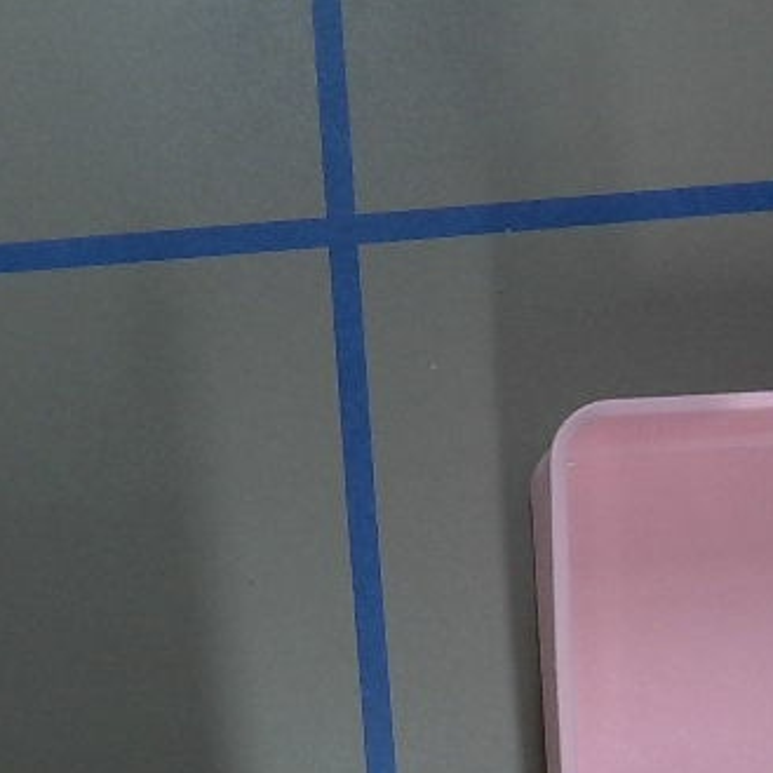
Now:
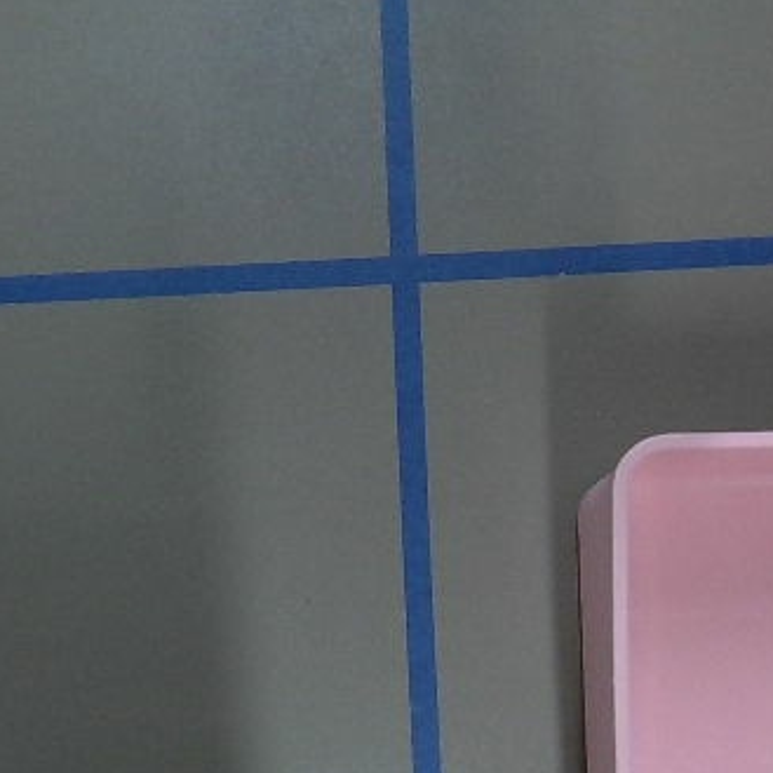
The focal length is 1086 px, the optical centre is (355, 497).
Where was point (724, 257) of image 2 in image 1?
[680, 207]
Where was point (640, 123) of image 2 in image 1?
[587, 66]
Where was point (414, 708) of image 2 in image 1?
[365, 691]
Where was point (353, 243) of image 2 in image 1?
[286, 204]
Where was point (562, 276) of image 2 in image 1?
[509, 232]
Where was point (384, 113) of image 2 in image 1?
[315, 64]
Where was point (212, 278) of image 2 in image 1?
[139, 245]
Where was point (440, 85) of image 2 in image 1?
[374, 32]
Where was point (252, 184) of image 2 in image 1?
[178, 144]
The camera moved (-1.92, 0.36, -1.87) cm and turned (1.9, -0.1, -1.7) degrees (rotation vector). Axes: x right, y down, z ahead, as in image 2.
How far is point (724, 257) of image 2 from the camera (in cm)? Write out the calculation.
Match in image 1: (680, 207)
Lens distortion: small
Corrected for the turn = (680, 207) rotated by (-1.9, 0.1, 1.7) degrees = (687, 255)
Disparity in x = 687 − 724 = -37 px
Pixels from centre = 687 − 355 = 332 px
Depth = (focal length × move right − pixels from centre × move ahead) ÷ disparity = (1086 × (-1.92) − 332 × (-1.87)) ÷ (-37) = (-2085.12 − (-620.84)) ÷ (-37) = -1464.28 ÷ (-37) = 39.6 cm
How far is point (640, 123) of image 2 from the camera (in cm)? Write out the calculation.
Match in image 1: (587, 66)
Lens distortion: small
Corrected for the turn = (587, 66) rotated by (-1.9, 0.1, 1.7) degrees = (598, 114)
Disparity in x = 598 − 640 = -42 px
Pixels from centre = 598 − 355 = 243 px
Depth = (focal length × move right − pixels from centre × move ahead) ÷ disparity = (1086 × (-1.92) − 243 × (-1.87)) ÷ (-42) = (-2085.12 − (-454.41)) ÷ (-42) = -1630.71 ÷ (-42) = 38.8 cm
